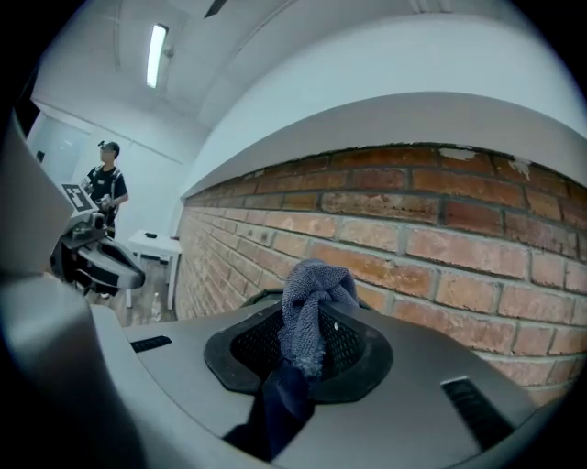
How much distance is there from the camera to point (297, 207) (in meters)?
0.356

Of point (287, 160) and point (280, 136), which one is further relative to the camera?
point (287, 160)

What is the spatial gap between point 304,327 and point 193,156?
12.322 feet

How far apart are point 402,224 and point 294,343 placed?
0.757 ft

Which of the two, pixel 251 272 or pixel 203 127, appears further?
pixel 203 127

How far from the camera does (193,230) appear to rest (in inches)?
42.13

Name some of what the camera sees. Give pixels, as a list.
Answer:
- person (108, 188)

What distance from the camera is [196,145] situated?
2381 mm

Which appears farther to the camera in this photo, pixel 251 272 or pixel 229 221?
pixel 229 221

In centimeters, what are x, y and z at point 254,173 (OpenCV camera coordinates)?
(-19.9, -26.4, 56.6)

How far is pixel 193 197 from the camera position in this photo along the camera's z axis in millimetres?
1720

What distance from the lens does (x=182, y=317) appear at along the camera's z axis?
860 millimetres

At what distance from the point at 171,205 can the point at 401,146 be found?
3538 mm

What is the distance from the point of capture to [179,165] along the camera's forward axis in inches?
88.29

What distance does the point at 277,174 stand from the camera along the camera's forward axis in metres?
0.453

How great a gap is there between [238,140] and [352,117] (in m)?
0.400

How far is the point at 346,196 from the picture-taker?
279mm

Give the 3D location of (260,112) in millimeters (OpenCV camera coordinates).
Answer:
(-131, -401, 363)
